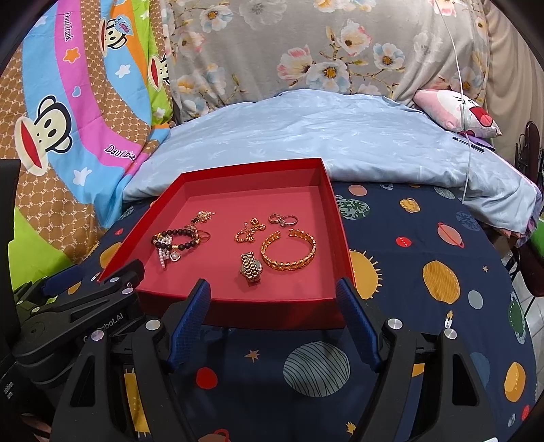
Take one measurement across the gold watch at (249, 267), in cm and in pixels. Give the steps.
Real size ≈ 2.1 cm
Edges: (240, 267), (262, 267)
Size in the image = 262 - 240 = 22 px
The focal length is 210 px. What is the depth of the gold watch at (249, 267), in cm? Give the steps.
Depth = focal length × real size / size in the image = 210 × 2.1 / 22 = 20.0 cm
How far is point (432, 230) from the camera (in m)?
0.22
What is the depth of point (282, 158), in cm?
35.9
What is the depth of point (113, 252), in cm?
26.8
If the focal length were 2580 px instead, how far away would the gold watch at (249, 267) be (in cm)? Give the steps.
Depth = focal length × real size / size in the image = 2580 × 2.1 / 22 = 246.3 cm
